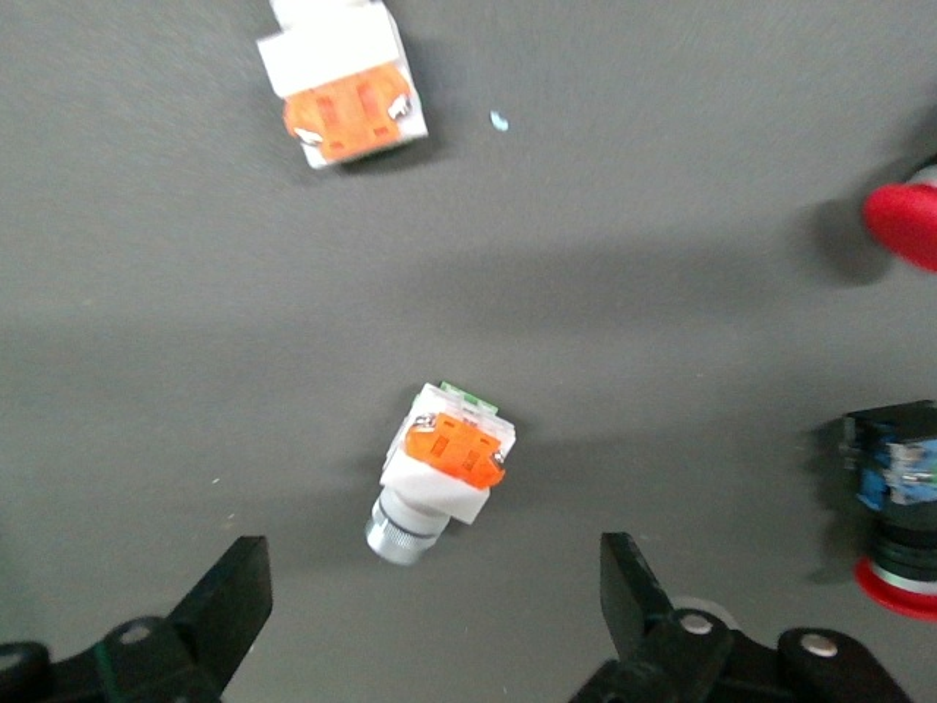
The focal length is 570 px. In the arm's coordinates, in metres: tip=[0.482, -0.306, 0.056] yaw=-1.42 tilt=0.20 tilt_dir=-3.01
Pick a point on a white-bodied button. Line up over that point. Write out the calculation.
White-bodied button: at (439, 478)
Where the gripper would land: (443, 504)
Offset right in the picture ≈ 0.000 m
Offset up in the picture ≈ 0.010 m
Picture right, in the arm's axes = (cos(yaw), sin(yaw)) = (cos(-1.42), sin(-1.42)) = (0.150, -0.989)
Picture up, in the arm's axes = (-sin(yaw), cos(yaw)) = (0.989, 0.150)
Move = offset right × picture right + offset up × picture up = 0.000 × (0.150, -0.989) + 0.010 × (0.989, 0.150) = (0.010, 0.002) m
Target = tip + move = (0.482, -0.306) + (0.010, 0.002) = (0.492, -0.304) m
Length of the move = √(0.010² + 0.002²) = 0.010 m
Lined up to begin with (within 0.02 m)? 0.010 < 0.02, so yes
